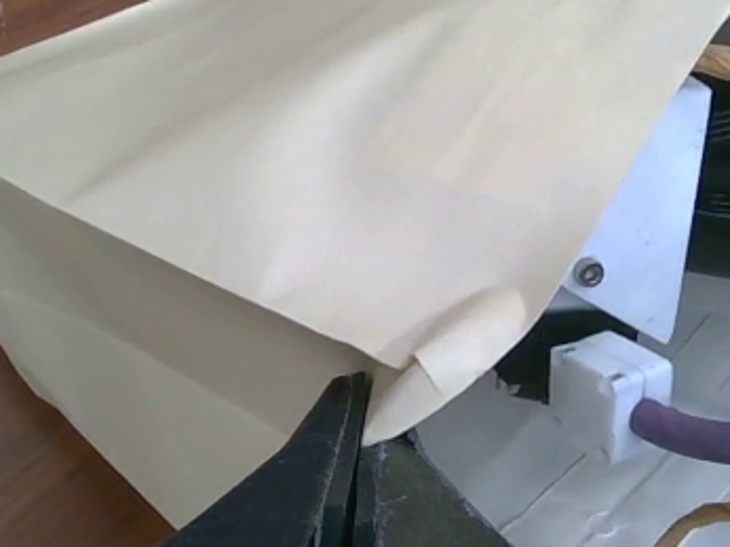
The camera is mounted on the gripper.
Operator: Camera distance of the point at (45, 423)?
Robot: ~34.6 centimeters
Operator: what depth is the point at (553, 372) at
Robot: ~15.6 centimeters
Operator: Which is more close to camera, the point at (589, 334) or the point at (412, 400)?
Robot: The point at (412, 400)
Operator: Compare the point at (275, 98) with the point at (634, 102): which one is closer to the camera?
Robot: The point at (634, 102)
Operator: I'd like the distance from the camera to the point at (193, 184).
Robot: ~17.1 centimeters
